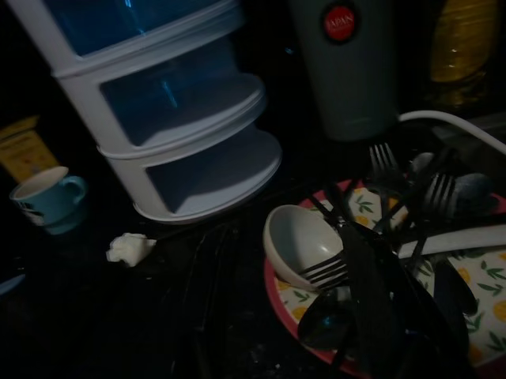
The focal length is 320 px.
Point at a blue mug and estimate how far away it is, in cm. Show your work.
Pixel: (47, 198)
Edges: (33, 176), (80, 223)
Span in pixels = sqrt((80 - 33)^2 + (223 - 176)^2) = 66 px
True span: about 10.0 cm
Depth = focal length * true span / span in pixels = 320 * 10.0 / 66 = 48.5 cm
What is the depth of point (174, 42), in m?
0.31
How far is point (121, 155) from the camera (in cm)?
38.0
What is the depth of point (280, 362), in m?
0.23
